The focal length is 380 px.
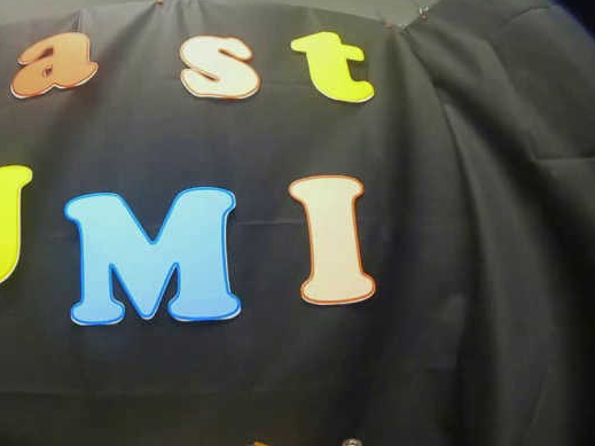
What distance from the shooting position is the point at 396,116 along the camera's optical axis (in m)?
0.916

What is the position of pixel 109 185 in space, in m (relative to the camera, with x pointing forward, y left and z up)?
(0.650, 0.356, 0.095)

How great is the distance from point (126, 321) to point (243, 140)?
485 millimetres

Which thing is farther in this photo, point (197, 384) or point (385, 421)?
point (385, 421)

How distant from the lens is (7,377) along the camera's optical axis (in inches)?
19.19

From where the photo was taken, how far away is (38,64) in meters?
0.651

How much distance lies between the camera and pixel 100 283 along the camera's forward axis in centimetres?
60.0

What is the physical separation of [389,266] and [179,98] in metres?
0.607

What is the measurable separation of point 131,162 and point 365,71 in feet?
2.283

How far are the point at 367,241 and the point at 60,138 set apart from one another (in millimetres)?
690

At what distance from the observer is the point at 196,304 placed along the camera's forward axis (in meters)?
0.652

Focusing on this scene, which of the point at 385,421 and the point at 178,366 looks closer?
the point at 178,366

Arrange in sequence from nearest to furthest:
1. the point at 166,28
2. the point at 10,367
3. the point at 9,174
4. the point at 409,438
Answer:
the point at 10,367 < the point at 9,174 < the point at 409,438 < the point at 166,28

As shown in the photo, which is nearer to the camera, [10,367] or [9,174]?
[10,367]

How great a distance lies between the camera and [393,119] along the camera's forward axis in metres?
0.912

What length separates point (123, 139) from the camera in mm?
681

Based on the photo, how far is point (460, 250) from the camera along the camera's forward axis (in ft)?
2.683

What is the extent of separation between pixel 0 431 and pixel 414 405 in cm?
92.9

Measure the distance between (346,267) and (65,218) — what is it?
0.576 m

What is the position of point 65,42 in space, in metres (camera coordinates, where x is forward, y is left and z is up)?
(0.689, 0.486, 0.550)

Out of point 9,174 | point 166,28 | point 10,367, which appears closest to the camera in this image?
point 10,367

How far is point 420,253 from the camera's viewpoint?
81.3 centimetres

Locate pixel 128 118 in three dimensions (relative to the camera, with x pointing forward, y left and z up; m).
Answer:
(0.696, 0.327, 0.264)
